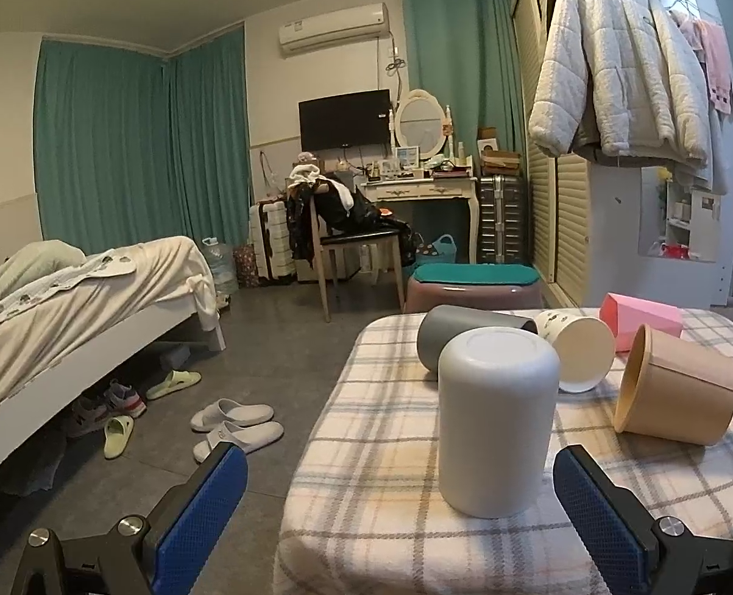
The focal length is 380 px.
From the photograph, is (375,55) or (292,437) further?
(375,55)

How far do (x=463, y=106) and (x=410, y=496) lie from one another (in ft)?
9.20

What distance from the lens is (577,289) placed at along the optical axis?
138.4 cm

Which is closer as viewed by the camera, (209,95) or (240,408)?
(240,408)

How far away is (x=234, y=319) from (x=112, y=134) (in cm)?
212.2

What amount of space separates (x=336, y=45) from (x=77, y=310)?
8.864 ft

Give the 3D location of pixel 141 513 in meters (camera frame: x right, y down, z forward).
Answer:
(-0.643, 0.563, 0.769)

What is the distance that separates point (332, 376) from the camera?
1446 mm

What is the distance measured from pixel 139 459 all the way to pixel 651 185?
388.0 cm

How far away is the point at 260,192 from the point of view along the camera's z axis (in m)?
3.14

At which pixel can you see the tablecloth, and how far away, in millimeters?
(401, 569), 167 millimeters

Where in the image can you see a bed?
(48, 313)

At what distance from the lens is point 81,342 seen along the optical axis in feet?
3.20

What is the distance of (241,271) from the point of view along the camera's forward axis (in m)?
2.96

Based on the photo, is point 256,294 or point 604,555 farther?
point 256,294

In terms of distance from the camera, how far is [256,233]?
281.8cm

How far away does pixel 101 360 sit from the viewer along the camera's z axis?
3.460 feet

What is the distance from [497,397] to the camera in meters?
0.17

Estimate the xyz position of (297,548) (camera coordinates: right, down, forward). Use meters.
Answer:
(-0.047, 0.154, 0.193)
